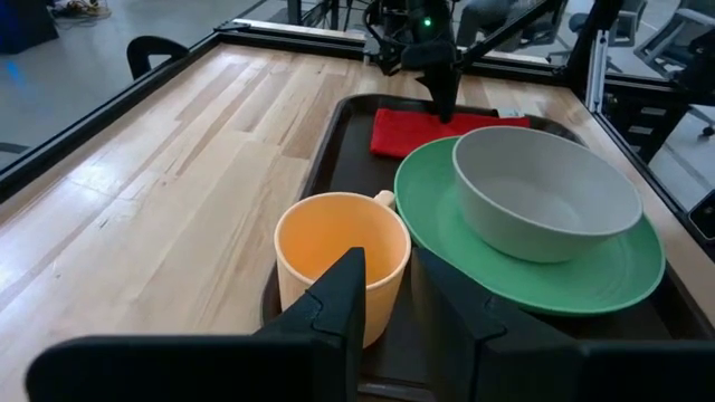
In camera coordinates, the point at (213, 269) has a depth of 0.31m.
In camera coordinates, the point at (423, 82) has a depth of 0.51m.
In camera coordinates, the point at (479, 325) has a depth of 0.06m.
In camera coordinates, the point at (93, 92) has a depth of 2.29m.
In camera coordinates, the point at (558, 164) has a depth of 0.40m.
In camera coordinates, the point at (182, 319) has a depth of 0.28m.
